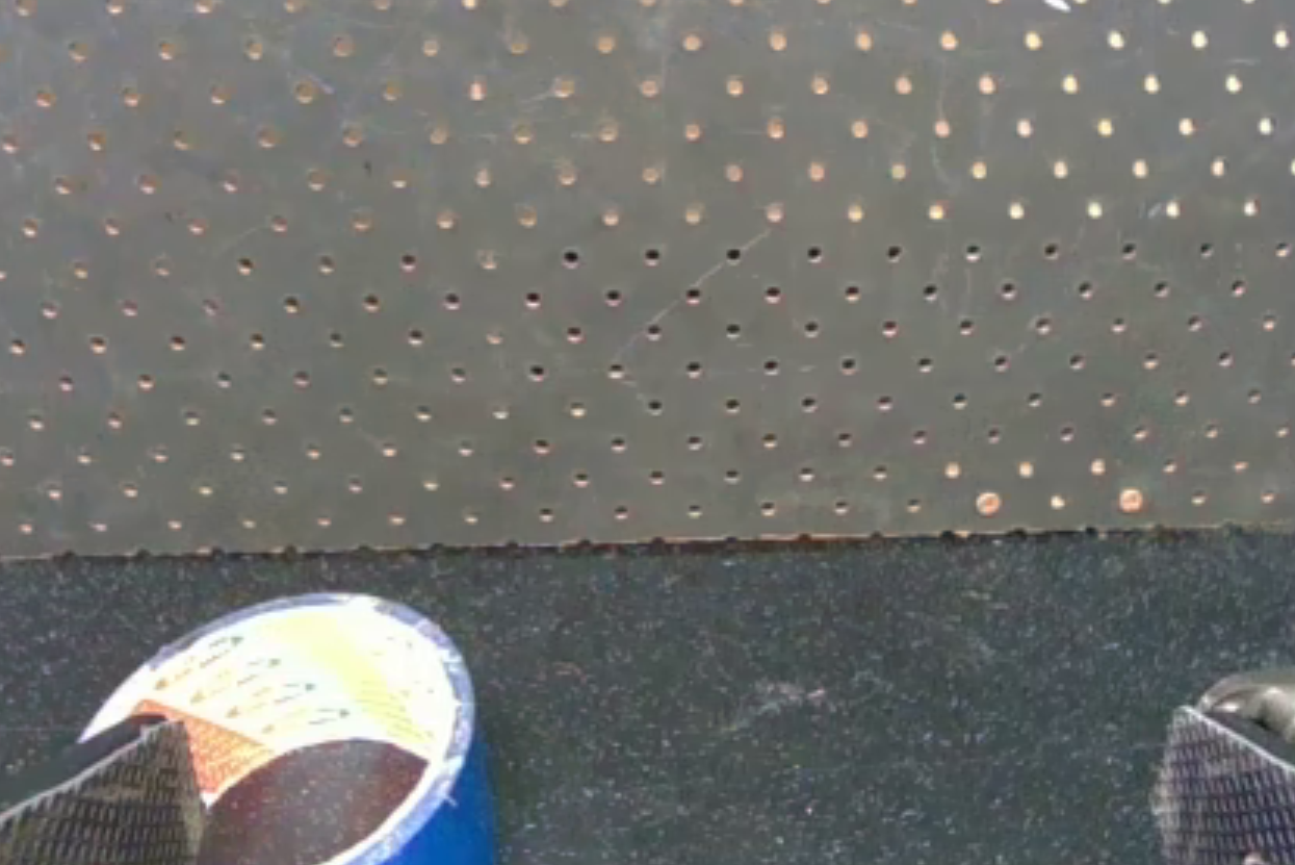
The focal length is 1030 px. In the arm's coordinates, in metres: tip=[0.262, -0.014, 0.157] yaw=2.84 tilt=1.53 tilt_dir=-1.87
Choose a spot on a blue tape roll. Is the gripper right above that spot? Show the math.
Blue tape roll: at (363, 779)
Going straight down, the gripper lands: below the image
Offset right in the image ~ -0.090 m
Offset up in the image ~ 0.117 m
Image right, in the arm's axes = (cos(yaw), sin(yaw)) = (cos(2.84), sin(2.84)) = (-0.955, 0.297)
Image up, in the arm's axes = (-sin(yaw), cos(yaw)) = (-0.297, -0.955)
Move = offset right * image right + offset up * image up = -0.090 * (-0.955, 0.297) + 0.117 * (-0.297, -0.955) = (0.051, -0.138) m
Target = tip + move = (0.262, -0.014) + (0.051, -0.138) = (0.313, -0.152) m
Length of the move = sqrt(0.051**2 + (-0.138)**2) = 0.147 m
Lined up (within 0.02 m)? 0.147 >= 0.02, so no
